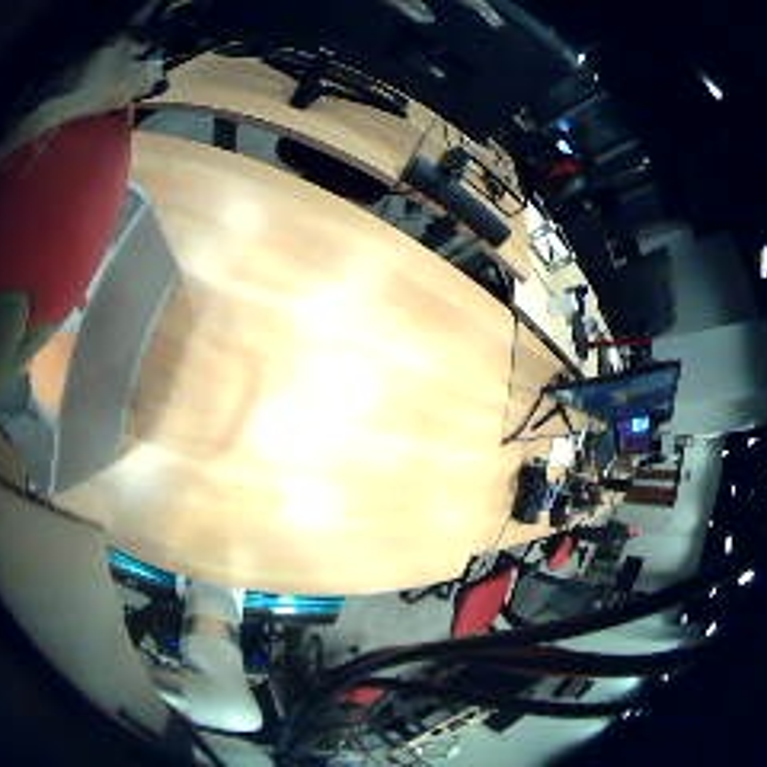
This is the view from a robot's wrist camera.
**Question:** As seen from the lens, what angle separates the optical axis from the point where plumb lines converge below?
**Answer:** 29°

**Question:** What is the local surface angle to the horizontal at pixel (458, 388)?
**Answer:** 0°

